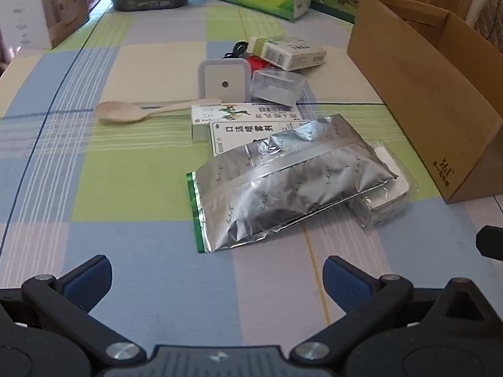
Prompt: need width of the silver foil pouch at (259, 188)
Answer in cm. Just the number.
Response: 7.7

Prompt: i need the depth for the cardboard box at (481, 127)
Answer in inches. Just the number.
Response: 9.6

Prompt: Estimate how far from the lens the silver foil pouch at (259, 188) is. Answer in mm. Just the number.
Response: 267

